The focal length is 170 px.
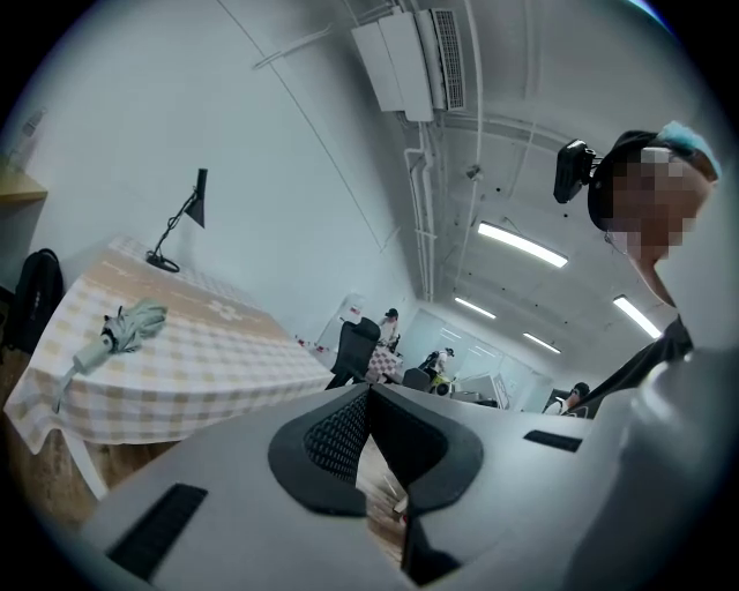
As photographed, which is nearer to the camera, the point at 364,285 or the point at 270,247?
the point at 270,247

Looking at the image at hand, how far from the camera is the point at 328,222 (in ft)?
5.527

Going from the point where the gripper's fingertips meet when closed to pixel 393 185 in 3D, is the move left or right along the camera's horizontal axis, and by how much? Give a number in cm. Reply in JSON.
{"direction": "right", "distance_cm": 33.4}

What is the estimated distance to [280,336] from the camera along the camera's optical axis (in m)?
0.875

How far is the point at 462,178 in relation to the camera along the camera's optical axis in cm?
225.8

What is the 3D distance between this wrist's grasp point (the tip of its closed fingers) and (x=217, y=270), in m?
1.443

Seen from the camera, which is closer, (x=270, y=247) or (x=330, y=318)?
(x=270, y=247)

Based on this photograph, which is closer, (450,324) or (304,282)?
(304,282)

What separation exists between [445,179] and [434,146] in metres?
0.600

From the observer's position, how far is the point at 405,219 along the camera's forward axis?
2.974 m

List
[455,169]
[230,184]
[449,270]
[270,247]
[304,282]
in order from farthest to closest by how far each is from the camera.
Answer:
[449,270] → [455,169] → [304,282] → [270,247] → [230,184]

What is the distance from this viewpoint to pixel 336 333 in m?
2.310

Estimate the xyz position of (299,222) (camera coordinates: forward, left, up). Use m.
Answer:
(1.426, 0.622, 0.667)

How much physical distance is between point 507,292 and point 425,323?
256.8 centimetres

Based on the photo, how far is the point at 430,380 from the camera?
246.3cm

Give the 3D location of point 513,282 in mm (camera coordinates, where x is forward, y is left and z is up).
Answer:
(3632, -3598, 365)

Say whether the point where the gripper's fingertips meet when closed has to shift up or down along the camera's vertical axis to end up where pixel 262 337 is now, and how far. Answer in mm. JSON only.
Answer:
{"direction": "down", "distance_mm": 139}

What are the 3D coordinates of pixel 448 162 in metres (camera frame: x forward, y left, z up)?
(2.061, -1.166, 1.988)

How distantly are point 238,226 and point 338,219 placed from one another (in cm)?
102.3

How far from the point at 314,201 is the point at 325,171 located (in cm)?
29.9

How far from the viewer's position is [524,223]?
84.86 inches

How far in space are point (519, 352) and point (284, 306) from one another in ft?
20.209

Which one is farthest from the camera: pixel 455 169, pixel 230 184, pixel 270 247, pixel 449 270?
pixel 449 270

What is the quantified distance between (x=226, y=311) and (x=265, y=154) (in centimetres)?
110.2

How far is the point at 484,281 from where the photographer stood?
439.3 centimetres

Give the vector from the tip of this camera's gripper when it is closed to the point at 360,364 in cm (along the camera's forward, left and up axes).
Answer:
(147.7, 8.9, -58.7)

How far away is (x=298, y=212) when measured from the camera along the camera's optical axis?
4.509 feet
